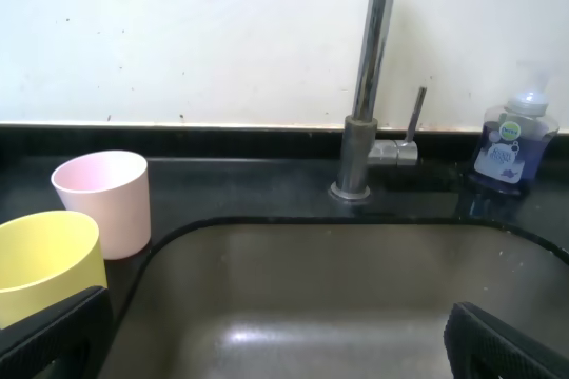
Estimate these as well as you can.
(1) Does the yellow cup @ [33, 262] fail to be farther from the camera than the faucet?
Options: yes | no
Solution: yes
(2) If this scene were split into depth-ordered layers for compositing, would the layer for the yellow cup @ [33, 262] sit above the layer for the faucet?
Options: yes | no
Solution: yes
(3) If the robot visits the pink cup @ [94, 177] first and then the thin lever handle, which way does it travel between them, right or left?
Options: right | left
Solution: right
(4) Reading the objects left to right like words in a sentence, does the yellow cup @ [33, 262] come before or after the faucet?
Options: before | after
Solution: before
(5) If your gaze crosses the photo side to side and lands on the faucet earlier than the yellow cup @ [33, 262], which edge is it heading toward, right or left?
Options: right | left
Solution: left
